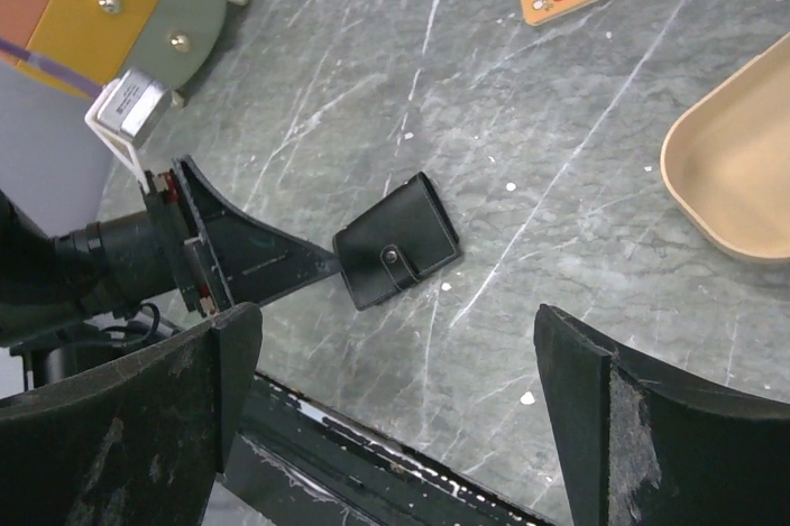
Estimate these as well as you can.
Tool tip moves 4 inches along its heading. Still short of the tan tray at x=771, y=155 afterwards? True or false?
True.
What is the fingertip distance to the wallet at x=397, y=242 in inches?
Around 10.4 inches.
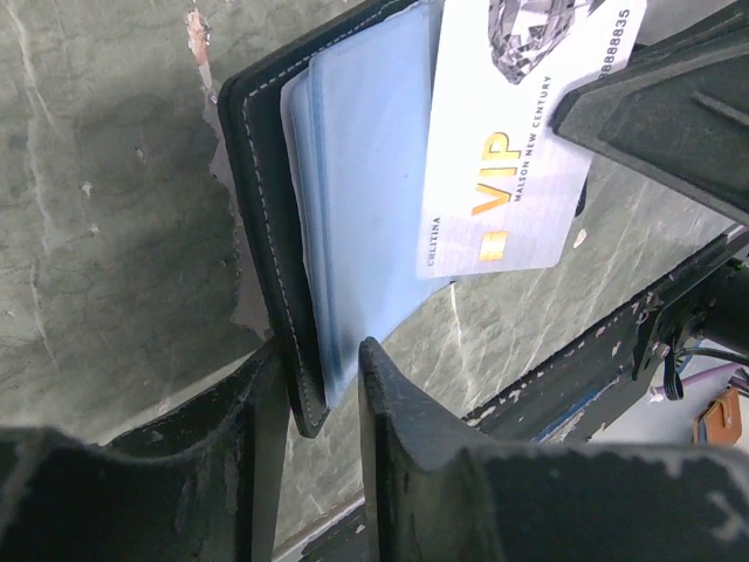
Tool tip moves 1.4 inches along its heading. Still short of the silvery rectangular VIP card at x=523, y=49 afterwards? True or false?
True.
